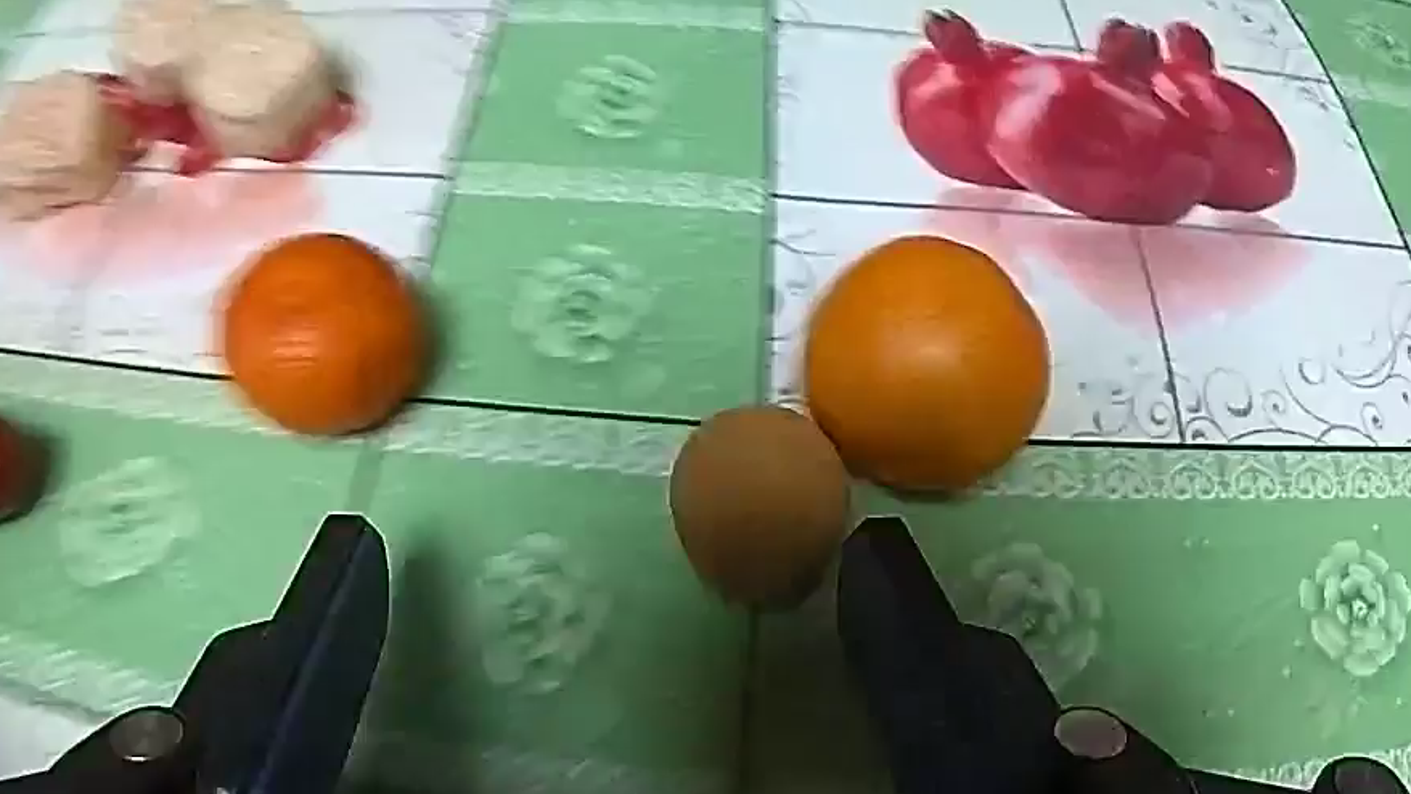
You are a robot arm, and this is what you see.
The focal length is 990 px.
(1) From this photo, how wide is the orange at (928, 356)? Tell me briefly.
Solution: The orange at (928, 356): about 0.031 m.
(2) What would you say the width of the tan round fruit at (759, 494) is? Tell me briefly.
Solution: Looks like 0.023 m.
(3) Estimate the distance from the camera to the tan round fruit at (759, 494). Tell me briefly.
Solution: Its depth is about 0.118 m.
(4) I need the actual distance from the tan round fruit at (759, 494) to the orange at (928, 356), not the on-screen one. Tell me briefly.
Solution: About 0.027 m, straight-line.
